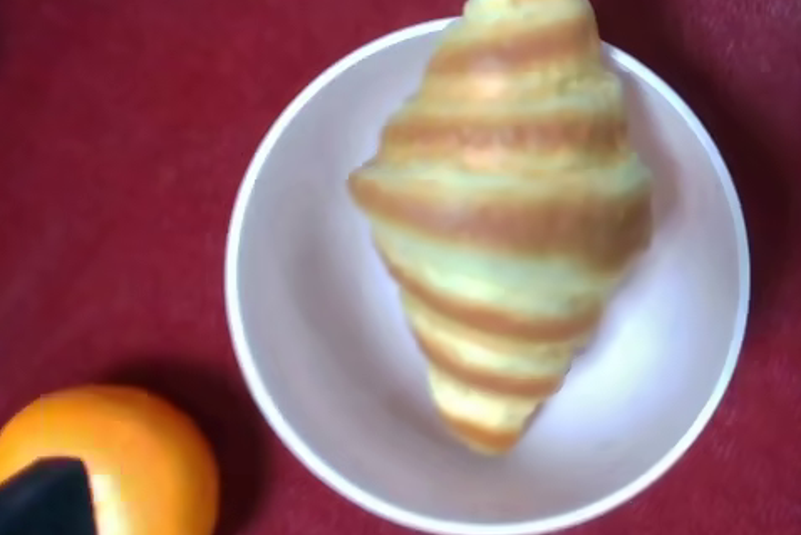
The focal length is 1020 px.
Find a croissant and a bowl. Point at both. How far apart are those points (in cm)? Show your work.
Croissant: at (505, 188), depth ≈ 26.1 cm
Bowl: at (329, 359), depth ≈ 32.6 cm
Offset in the image plane ≈ 7.4 cm
Depth offset = 32.6 − 26.1 = 6.5 cm
Straight-line distance = √(offset in the image plane² + depth offset²) = √(7.4² + 6.5²) = 9.8 cm
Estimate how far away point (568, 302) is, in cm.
27.9
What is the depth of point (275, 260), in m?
0.310
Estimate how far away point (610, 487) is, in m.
0.293
